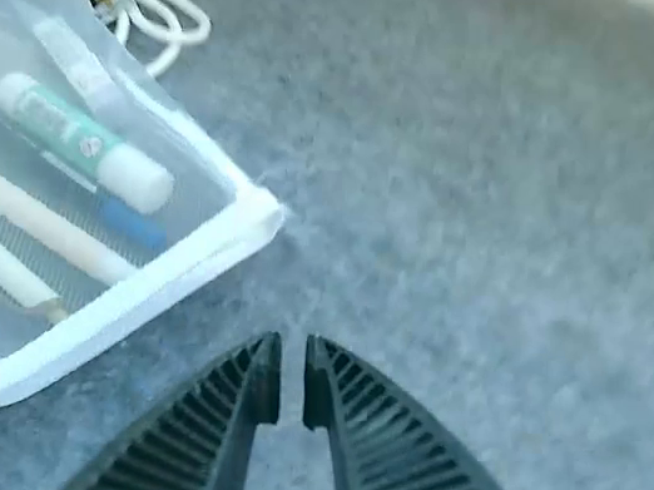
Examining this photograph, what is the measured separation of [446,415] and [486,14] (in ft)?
0.834

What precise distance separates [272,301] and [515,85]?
0.195 m

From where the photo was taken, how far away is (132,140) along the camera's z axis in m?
0.245

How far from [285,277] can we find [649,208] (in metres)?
0.190

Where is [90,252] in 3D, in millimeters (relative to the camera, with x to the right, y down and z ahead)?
(-90, 3, 216)

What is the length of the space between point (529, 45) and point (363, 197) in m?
0.167

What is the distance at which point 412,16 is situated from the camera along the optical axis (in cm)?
33.3

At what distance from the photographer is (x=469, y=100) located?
11.92 inches

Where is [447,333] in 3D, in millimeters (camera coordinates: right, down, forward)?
(48, 35, 226)

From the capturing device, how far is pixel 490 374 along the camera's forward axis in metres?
0.220

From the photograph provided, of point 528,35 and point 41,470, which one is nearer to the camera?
point 41,470

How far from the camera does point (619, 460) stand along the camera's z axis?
0.211 m

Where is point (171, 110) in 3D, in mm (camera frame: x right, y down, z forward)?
(-70, -60, 251)

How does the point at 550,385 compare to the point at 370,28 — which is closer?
the point at 550,385

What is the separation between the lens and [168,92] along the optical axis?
26.5 centimetres

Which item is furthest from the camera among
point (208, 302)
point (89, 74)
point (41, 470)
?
point (89, 74)

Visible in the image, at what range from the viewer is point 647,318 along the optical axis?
24.8 cm

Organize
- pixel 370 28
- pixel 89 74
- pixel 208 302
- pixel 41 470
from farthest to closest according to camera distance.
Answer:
1. pixel 370 28
2. pixel 89 74
3. pixel 208 302
4. pixel 41 470

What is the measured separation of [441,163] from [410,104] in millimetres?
40

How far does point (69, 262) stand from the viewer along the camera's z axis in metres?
0.213

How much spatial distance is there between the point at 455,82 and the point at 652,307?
0.149 m

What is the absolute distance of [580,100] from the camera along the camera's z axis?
322 mm

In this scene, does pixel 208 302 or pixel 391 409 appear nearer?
pixel 391 409
